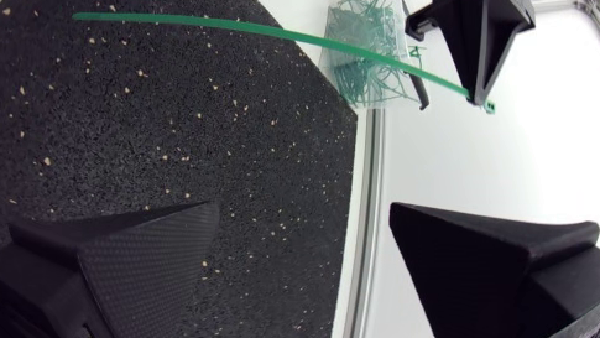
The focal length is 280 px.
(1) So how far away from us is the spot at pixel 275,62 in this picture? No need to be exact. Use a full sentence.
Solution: From the lens, the spot at pixel 275,62 is about 38 cm away.
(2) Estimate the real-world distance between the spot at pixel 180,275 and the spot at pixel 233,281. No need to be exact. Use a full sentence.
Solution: The distance from the spot at pixel 180,275 to the spot at pixel 233,281 is 23 cm.
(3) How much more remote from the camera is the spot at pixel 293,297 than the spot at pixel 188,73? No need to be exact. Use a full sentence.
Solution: The front-to-back separation from the spot at pixel 188,73 back to the spot at pixel 293,297 is 12 cm.
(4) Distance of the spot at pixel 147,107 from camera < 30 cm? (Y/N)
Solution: Y.
